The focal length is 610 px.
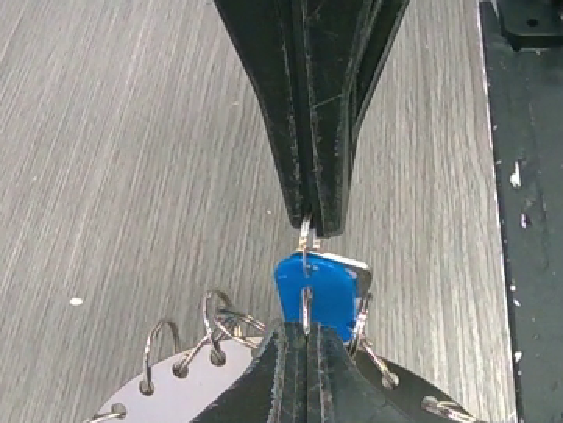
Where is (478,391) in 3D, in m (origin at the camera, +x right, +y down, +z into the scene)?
(0.077, 0.070, 0.230)

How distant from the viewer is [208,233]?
29.1 cm

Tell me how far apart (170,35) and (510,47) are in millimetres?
197

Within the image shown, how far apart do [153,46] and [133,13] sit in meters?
0.036

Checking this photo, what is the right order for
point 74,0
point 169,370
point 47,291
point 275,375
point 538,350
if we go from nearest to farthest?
point 275,375, point 169,370, point 538,350, point 47,291, point 74,0

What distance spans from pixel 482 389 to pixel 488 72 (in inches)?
6.98

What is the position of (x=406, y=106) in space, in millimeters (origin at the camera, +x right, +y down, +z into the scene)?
(65, -54, 322)

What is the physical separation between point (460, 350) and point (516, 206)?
7.7cm

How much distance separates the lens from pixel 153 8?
396 millimetres

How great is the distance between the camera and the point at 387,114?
32.0 cm

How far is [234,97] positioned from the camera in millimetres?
341

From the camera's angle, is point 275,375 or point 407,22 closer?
point 275,375

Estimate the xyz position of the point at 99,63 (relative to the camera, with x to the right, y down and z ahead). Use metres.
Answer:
(-0.106, -0.086, 0.372)

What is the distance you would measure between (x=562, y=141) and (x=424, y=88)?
0.248ft

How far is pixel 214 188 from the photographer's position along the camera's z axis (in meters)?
0.306

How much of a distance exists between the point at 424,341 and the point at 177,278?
113mm

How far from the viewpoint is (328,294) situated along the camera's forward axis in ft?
0.516

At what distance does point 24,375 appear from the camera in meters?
0.260

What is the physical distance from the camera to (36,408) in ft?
0.822

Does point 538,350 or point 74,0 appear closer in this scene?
point 538,350

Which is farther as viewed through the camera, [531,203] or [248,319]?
[531,203]

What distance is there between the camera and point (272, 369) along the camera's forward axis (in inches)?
4.27

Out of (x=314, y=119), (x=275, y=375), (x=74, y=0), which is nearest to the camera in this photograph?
(x=275, y=375)
